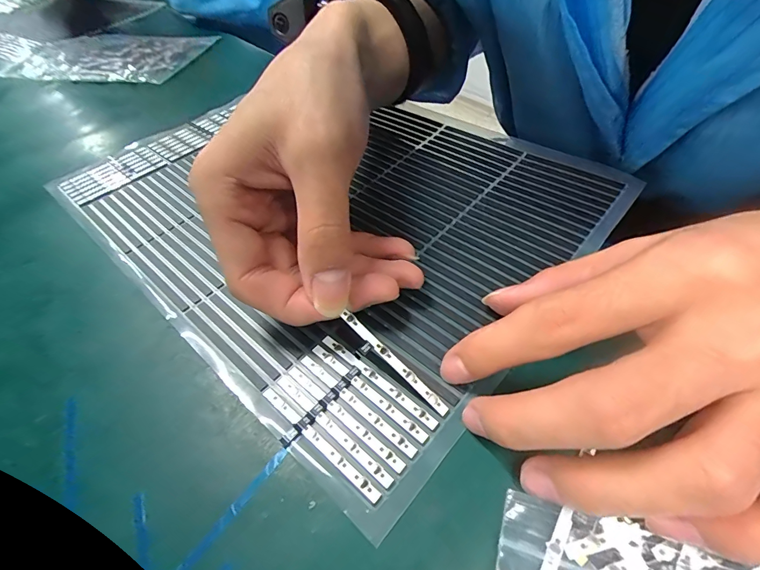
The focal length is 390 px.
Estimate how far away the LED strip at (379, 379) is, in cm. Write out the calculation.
Edge pixels: (326, 338), (436, 427)
Actual size ≈ 5.8 cm
Size in pixels = √((436 − 326)² + (427 − 338)²) = 141 px
Distance = focal length × actual size / size in pixels = 390 × 5.8 / 141 = 16.0 cm
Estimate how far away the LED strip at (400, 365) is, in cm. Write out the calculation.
Edge pixels: (342, 312), (446, 413)
Actual size ≈ 5.7 cm
Size in pixels = √((446 − 342)² + (413 − 312)²) = 145 px
Distance = focal length × actual size / size in pixels = 390 × 5.7 / 145 = 15.3 cm
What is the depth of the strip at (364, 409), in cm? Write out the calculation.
Edge pixels: (306, 355), (417, 452)
Actual size ≈ 5.8 cm
Size in pixels = √((417 − 306)² + (452 − 355)²) = 147 px
Distance = focal length × actual size / size in pixels = 390 × 5.8 / 147 = 15.4 cm
